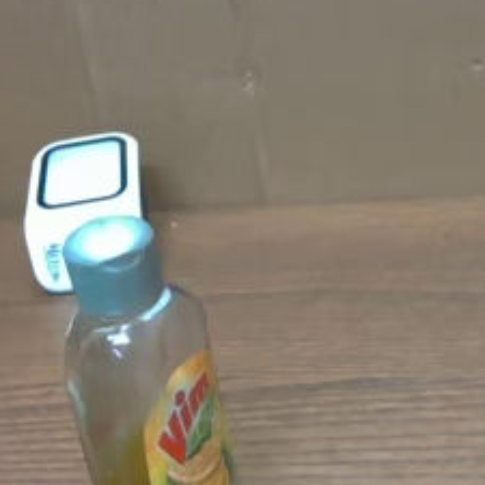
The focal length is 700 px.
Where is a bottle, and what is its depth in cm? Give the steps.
Location: (139, 358)
Edge pixels: (78, 433), (218, 401)
Size in pixels = sqrt((218 - 78)**2 + (433 - 401)**2) = 144 px
True size ~ 5.2 cm
Depth = focal length * true size / size in pixels = 700 * 5.2 / 144 = 25.3 cm
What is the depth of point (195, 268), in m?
0.56
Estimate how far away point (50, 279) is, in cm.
54.0
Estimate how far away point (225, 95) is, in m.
0.62
